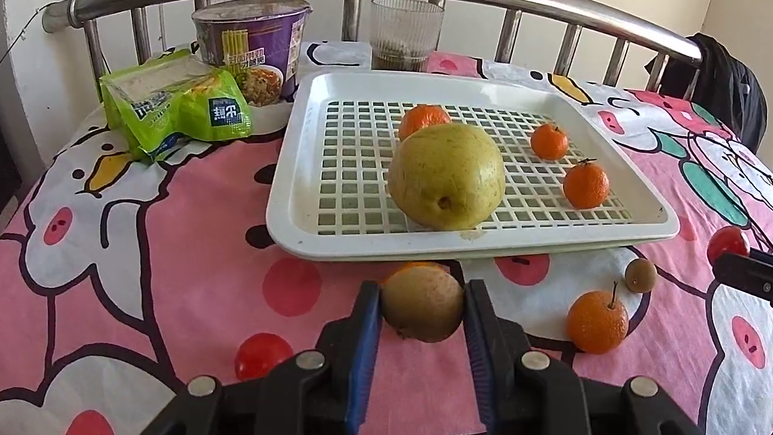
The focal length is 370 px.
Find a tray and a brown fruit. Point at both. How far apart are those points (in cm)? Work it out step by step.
Tray: at (332, 207), depth: about 24.6 cm
Brown fruit: at (421, 300), depth: about 10.8 cm
Gap across the image: about 6.6 cm
Depth gap = 24.6 - 10.8 = 13.8 cm
Straight-line distance = sqrt(gap across the image^2 + depth gap^2) = sqrt(6.6^2 + 13.8^2) = 15.3 cm
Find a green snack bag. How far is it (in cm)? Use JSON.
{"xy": [170, 99], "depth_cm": 24.4}
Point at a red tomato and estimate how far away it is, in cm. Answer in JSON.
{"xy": [263, 352], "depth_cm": 14.5}
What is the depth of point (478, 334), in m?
0.092
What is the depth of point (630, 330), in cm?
20.9
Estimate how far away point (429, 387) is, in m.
0.168
